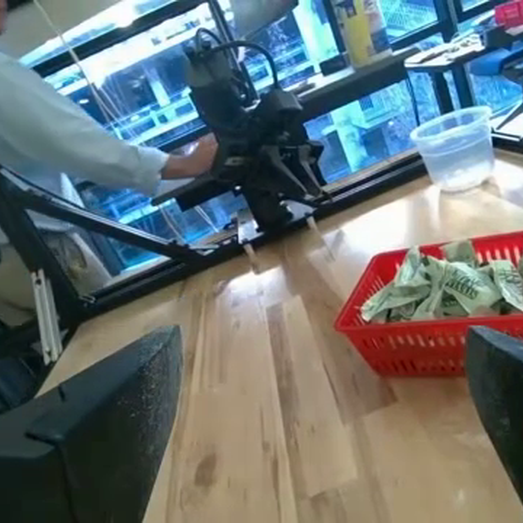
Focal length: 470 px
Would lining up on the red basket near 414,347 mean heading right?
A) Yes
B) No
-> A
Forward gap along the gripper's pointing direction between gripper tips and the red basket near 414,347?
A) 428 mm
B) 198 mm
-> B
